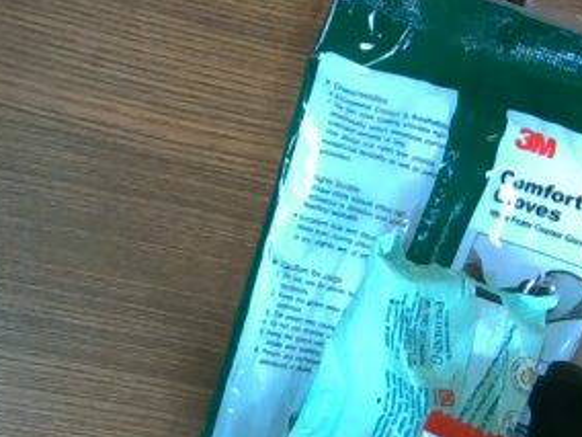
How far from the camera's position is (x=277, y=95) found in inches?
9.85

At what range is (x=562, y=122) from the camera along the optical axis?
26.3cm

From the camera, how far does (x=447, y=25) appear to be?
0.828 feet

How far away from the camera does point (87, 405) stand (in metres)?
0.246

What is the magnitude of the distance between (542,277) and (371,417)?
0.290 ft

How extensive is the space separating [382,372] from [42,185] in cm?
13.4

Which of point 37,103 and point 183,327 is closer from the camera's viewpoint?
point 37,103

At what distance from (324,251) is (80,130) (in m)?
0.099

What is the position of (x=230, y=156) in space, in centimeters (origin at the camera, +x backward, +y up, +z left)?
(-24.9, 2.3, 2.3)

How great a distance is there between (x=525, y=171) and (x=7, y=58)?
194mm

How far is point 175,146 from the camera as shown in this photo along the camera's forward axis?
244 millimetres

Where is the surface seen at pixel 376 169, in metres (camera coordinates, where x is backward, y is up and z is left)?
(-0.246, 0.018, -0.029)

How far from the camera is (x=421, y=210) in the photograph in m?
0.251

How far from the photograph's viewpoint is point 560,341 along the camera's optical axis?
10.57 inches

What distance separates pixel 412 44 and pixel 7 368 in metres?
0.191

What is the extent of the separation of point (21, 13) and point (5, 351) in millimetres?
125

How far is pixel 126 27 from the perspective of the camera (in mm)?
235

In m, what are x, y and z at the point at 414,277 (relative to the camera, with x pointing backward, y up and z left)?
(-0.224, -0.019, -0.039)

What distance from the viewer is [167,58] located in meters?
0.240
